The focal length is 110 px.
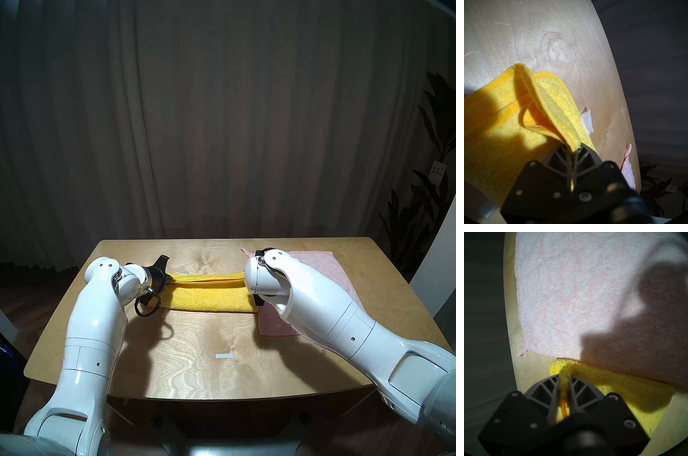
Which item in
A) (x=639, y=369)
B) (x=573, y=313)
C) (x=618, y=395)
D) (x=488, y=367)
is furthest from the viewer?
(x=488, y=367)

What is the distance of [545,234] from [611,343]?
0.197 meters

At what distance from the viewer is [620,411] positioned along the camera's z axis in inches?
2.53

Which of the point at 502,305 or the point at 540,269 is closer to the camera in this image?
the point at 540,269

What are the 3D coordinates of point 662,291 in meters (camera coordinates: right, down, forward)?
(0.074, -0.044, 0.083)

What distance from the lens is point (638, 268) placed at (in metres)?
0.090

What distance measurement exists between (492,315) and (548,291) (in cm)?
75.0

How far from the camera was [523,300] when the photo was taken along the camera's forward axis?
212mm

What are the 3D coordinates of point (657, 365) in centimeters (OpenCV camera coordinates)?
(7.6, 2.0, 9.8)

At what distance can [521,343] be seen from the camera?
26.0 centimetres

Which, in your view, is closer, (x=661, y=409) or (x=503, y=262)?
(x=661, y=409)

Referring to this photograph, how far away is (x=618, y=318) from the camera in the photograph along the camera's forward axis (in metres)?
0.111

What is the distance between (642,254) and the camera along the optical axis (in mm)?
84

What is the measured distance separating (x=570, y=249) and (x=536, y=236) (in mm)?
97

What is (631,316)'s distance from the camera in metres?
0.104

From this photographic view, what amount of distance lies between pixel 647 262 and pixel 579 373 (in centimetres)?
13.6

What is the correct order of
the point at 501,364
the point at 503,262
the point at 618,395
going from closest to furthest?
1. the point at 618,395
2. the point at 503,262
3. the point at 501,364

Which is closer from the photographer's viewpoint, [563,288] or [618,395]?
[618,395]

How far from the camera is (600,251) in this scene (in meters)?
0.105

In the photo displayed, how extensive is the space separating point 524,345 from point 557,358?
0.362ft

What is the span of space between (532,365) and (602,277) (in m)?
0.220

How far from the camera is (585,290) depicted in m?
0.126

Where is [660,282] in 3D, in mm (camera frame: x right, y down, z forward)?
(73, -52, 82)
